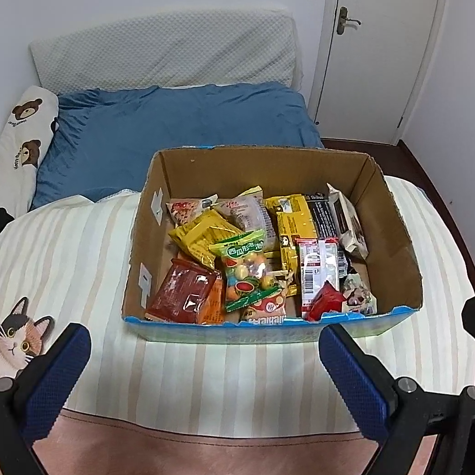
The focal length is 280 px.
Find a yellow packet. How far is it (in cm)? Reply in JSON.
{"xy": [201, 236], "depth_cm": 35.6}
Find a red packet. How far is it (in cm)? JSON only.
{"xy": [183, 293], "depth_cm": 33.3}
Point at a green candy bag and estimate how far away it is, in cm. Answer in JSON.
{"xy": [244, 268], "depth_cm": 32.5}
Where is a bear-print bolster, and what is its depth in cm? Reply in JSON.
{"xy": [4, 171], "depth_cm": 92.9}
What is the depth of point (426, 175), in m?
1.623
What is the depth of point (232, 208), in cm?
38.5
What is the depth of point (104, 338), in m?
0.346
